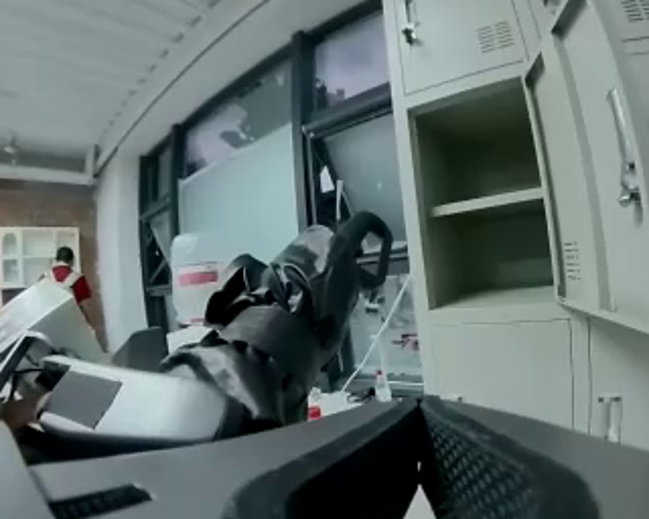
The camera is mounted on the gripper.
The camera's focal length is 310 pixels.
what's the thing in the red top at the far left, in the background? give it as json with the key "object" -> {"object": "person"}
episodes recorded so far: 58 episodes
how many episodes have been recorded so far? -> 58 episodes have been recorded so far.
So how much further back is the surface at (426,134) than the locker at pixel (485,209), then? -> 8.8cm
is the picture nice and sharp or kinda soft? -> it's kinda soft and blurry, with little fine detail.
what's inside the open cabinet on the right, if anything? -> nothing is sitting in it, just a bare shelf splitting it into two spaces.
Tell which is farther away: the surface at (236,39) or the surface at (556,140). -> the surface at (236,39)
